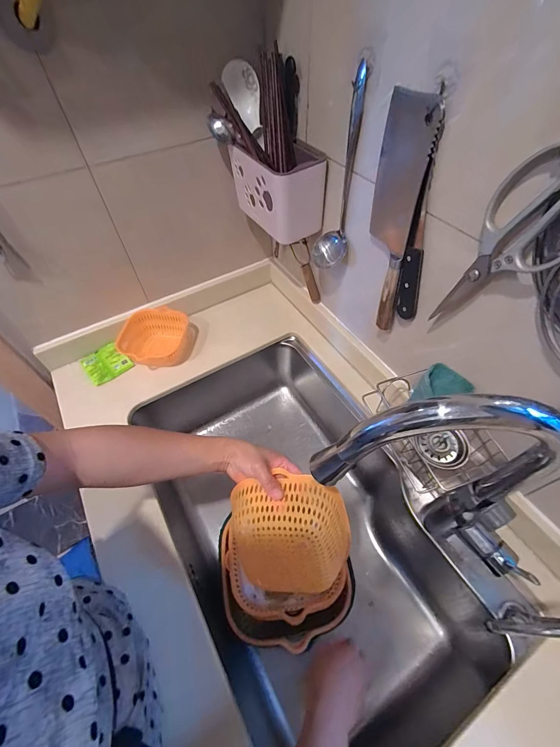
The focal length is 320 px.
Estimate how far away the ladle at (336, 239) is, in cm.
49.9
